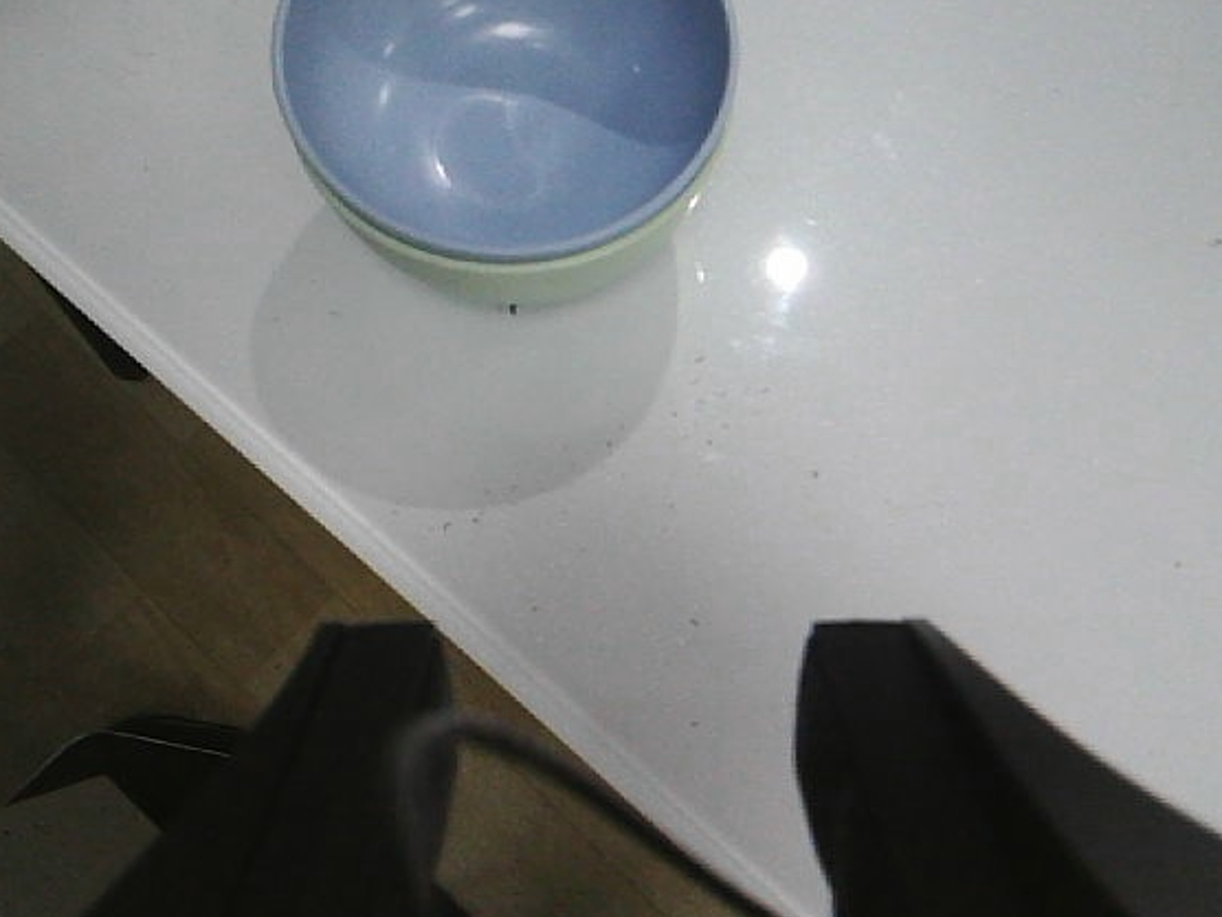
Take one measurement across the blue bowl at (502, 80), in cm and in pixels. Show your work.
Real size ≈ 13.0 cm
Opposite edges: (275, 86), (728, 86)
Size in the image = 728 - 275 = 453 px
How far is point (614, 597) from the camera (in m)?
0.32
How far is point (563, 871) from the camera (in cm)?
98.8
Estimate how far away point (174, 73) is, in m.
0.40
